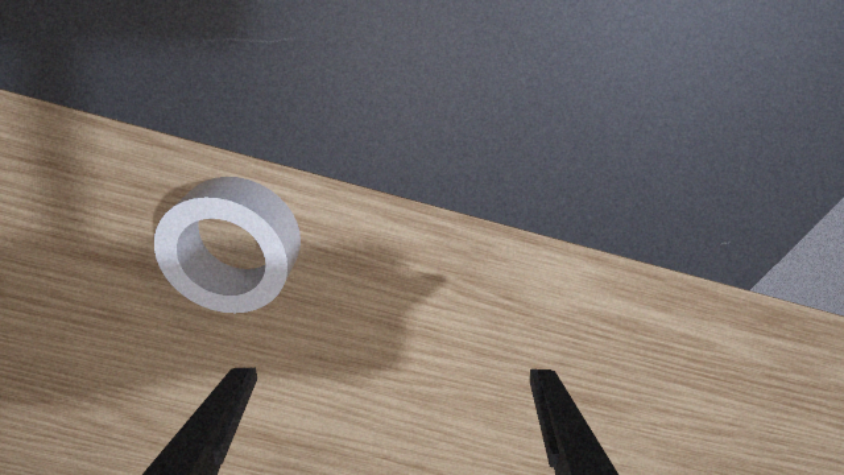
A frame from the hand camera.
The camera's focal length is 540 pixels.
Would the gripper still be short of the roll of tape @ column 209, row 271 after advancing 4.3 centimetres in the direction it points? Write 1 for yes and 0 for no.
1
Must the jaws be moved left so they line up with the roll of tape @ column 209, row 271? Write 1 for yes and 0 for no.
1
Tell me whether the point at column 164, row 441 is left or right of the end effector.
left
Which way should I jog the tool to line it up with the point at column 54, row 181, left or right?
left
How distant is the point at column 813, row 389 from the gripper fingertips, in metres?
0.197 metres
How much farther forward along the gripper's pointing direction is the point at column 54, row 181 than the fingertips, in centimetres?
7.1 centimetres
